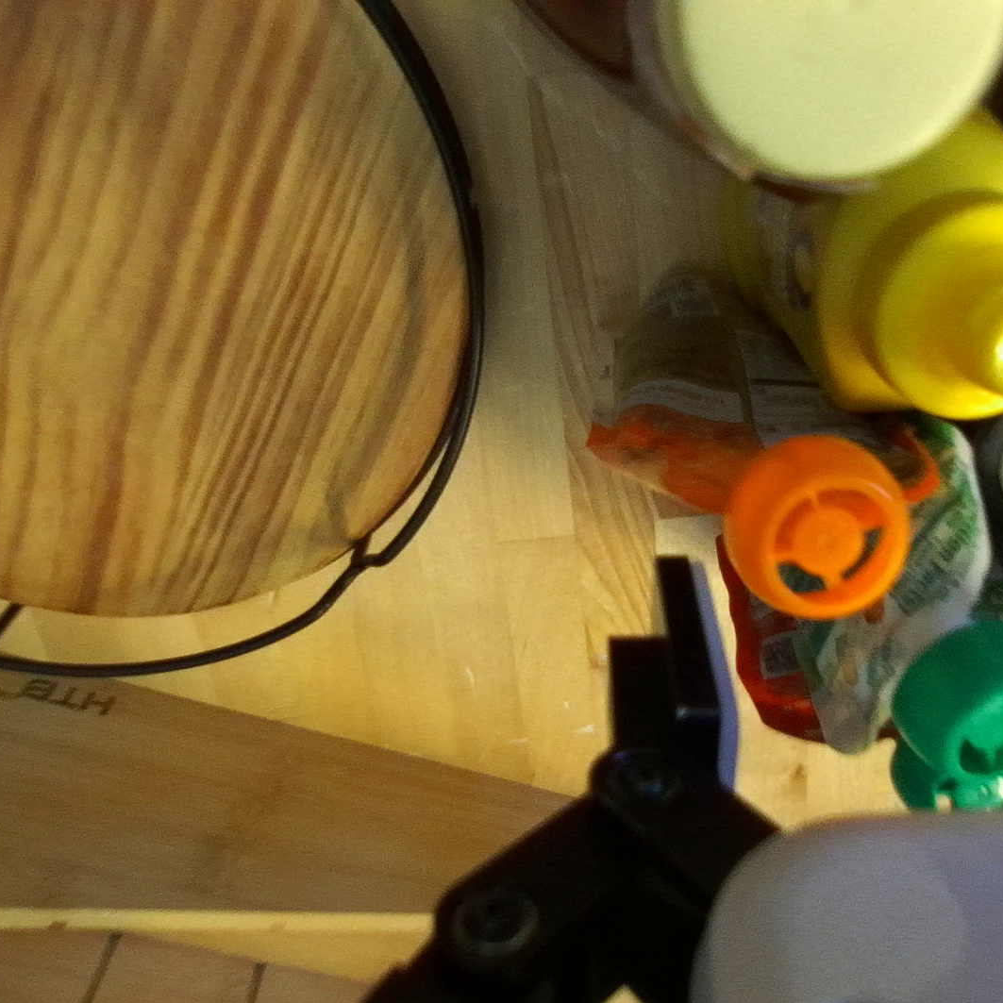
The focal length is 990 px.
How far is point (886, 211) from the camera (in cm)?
19.0
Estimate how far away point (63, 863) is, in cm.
30.0
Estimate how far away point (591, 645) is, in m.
0.38
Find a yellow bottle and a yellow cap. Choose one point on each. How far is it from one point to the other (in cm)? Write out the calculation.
Yellow bottle: at (920, 277), depth ≈ 17.8 cm
Yellow cap: at (983, 324), depth ≈ 16.7 cm
Gap across the image ≈ 1.3 cm
Depth gap = 17.8 - 16.7 = 1.1 cm
Total distance = √(gap across the image² + depth gap²) = √(1.3² + 1.1²) = 1.7 cm
